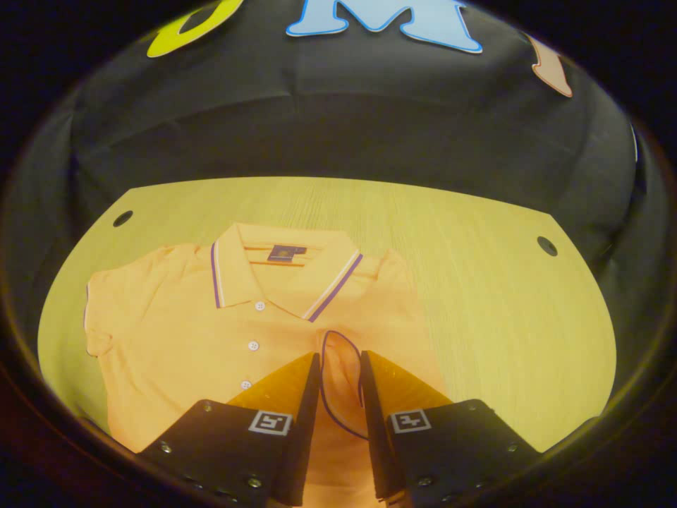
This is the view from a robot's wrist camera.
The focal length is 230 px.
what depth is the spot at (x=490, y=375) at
Roughly 0.147 m from the viewpoint.

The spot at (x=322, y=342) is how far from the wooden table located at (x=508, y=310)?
Around 0.211 m.

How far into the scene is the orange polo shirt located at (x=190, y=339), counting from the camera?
Its depth is about 0.159 m.

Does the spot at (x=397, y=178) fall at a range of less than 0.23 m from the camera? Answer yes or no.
no

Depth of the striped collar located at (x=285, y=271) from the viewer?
0.218 m from the camera.

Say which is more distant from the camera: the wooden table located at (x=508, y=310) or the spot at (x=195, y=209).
It's the spot at (x=195, y=209).

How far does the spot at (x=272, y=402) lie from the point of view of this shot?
Depth: 0.079 m.

